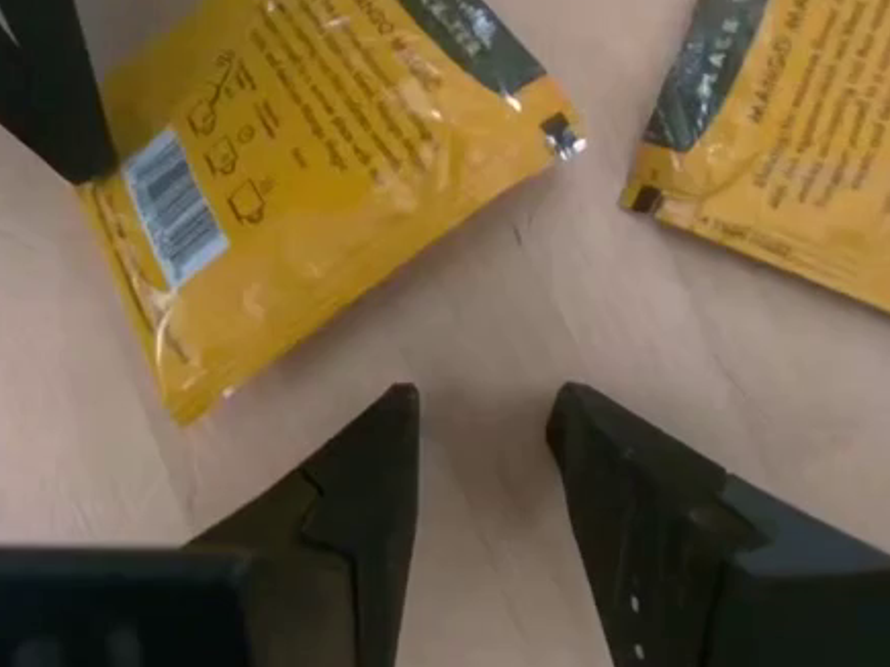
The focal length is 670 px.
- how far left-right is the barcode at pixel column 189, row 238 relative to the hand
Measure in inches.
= 1.9 to the left
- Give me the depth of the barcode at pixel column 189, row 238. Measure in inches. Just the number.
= 4.1
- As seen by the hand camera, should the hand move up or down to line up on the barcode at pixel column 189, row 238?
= up
